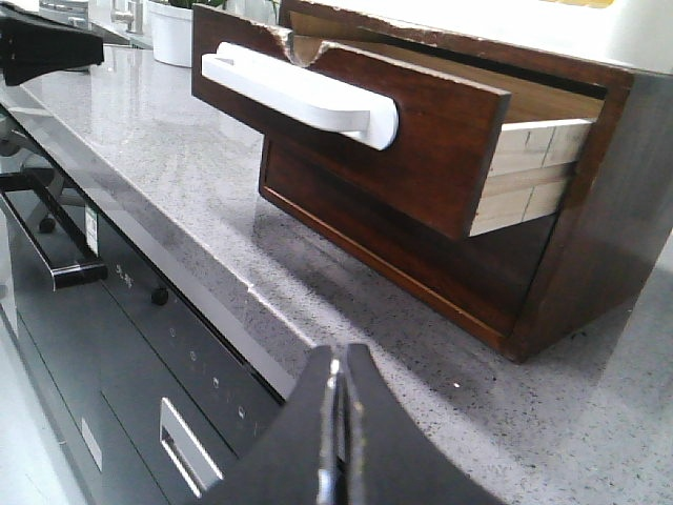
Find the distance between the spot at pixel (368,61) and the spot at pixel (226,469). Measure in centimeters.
Somewhere around 42 cm.

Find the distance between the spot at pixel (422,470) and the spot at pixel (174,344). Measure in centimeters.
Somewhere around 56 cm.

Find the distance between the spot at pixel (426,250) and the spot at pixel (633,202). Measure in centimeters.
Somewhere around 16 cm.

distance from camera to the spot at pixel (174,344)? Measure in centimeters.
Around 58 cm.

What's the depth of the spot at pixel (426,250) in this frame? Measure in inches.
Roughly 17 in.

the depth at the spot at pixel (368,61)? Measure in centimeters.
Around 31 cm.

